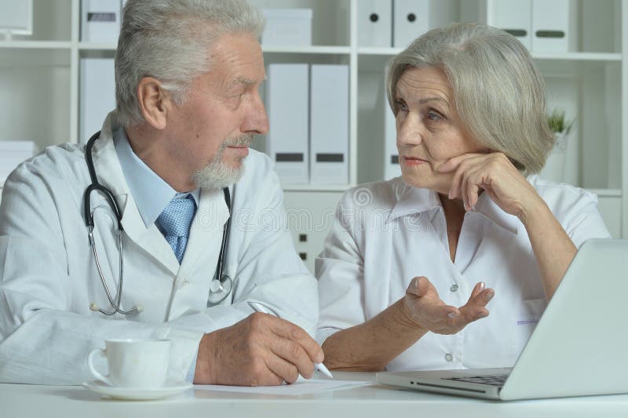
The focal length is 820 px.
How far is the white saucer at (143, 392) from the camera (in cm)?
92.8
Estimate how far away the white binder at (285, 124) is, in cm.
252.7
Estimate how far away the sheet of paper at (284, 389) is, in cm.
108.9
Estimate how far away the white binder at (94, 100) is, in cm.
249.6
